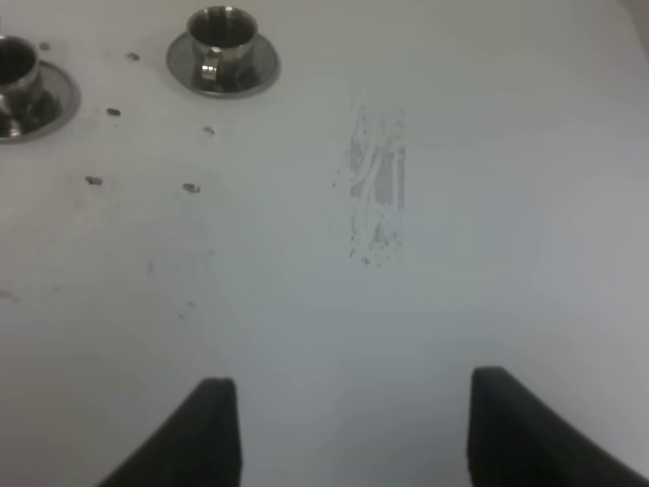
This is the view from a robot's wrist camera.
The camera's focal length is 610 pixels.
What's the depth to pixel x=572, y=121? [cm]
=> 57.2 cm.
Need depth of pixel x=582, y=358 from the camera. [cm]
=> 42.3 cm.
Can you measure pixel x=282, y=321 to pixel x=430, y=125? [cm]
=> 24.3 cm.
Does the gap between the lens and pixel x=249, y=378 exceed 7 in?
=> Yes.
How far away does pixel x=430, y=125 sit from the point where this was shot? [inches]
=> 21.8 in.
